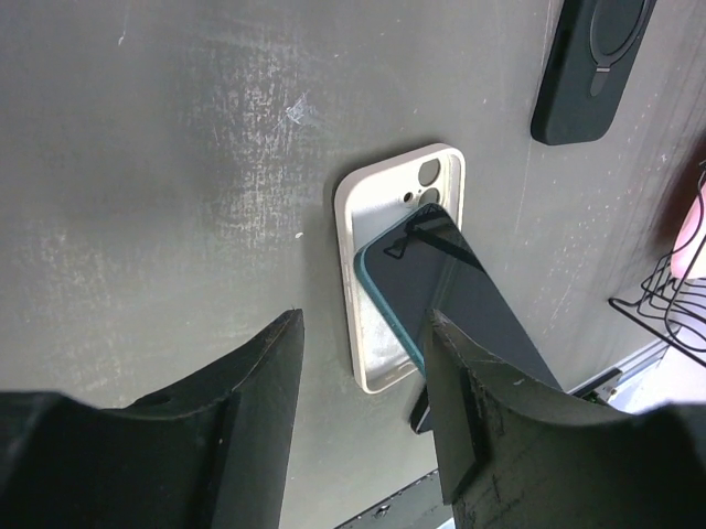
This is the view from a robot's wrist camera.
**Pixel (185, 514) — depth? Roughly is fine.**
6 centimeters

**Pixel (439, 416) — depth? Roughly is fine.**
12 centimeters

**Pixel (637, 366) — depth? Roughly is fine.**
71 centimeters

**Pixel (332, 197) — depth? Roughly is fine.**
20 centimeters

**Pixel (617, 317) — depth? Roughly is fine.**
53 centimeters

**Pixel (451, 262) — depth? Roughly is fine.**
22 centimeters

